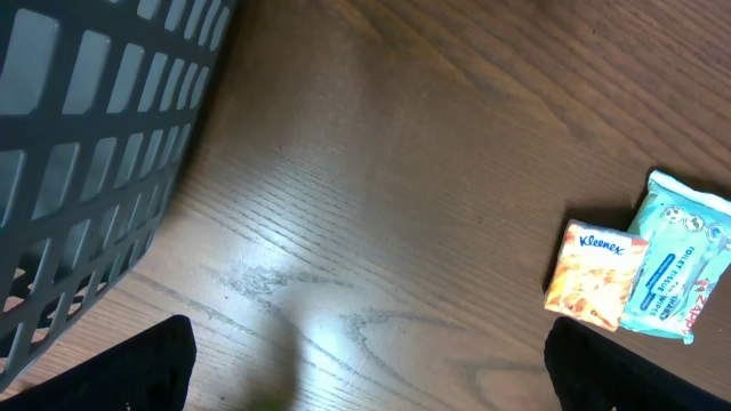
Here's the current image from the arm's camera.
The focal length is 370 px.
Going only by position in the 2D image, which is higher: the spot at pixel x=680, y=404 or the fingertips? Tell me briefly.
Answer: The fingertips are higher in the 2D image.
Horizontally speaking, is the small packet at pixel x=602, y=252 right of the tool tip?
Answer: yes
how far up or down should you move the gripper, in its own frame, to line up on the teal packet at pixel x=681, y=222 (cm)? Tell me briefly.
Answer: You'd move 6.3 cm down.
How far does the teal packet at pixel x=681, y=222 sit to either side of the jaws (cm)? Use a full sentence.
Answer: The off-center distance of the teal packet at pixel x=681, y=222 from the gripper centerline is 24.1 cm right.
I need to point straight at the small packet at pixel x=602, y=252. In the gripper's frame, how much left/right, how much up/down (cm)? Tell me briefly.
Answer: Shift 17.9 cm right and 8.3 cm down.
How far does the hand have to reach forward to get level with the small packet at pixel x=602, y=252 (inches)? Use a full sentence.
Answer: The fingertips would draw level with the small packet at pixel x=602, y=252 after a forward move of 6.5 in.
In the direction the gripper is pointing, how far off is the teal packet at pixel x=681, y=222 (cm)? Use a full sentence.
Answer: Projected onto the approach axis, the distance from the fingertips to the teal packet at pixel x=681, y=222 comes to 17.8 cm.
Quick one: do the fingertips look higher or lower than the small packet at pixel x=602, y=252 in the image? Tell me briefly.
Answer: The fingertips are lower in the image.
